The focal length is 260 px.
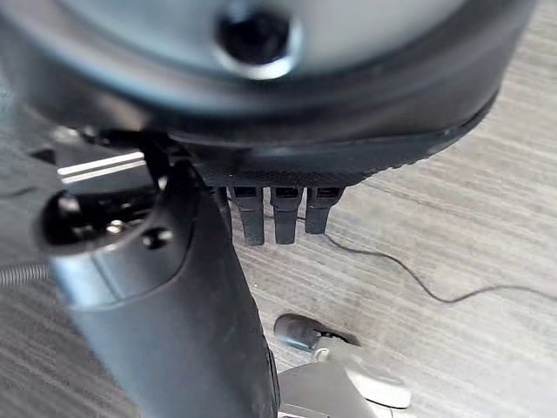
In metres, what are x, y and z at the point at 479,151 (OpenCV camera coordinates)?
(0.430, -0.142, 0.555)

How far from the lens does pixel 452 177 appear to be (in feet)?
1.840

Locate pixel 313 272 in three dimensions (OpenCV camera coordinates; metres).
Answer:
(0.083, 0.120, 0.591)

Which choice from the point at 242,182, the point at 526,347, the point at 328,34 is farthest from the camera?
the point at 526,347

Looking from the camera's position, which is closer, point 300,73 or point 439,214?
point 300,73

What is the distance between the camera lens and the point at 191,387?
0.063 metres

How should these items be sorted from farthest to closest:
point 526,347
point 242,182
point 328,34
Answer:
point 526,347 > point 242,182 > point 328,34

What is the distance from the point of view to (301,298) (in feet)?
1.953

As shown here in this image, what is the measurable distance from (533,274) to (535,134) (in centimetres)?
29.2

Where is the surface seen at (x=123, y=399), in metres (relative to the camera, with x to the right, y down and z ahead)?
(-0.360, 0.422, 0.614)

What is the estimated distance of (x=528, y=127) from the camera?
545 mm

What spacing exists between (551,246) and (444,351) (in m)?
0.309

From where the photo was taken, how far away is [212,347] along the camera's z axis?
0.207 feet

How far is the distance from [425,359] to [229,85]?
68.3 cm

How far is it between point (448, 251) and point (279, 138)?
0.626 m

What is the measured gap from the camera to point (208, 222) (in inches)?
2.43

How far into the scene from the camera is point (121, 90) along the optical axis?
4.6cm

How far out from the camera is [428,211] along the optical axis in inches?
22.22

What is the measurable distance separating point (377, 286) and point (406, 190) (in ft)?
0.713

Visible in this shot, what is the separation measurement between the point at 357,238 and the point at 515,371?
417 millimetres

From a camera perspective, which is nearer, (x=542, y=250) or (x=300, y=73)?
(x=300, y=73)

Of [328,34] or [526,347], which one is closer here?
[328,34]

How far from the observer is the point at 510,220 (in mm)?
548
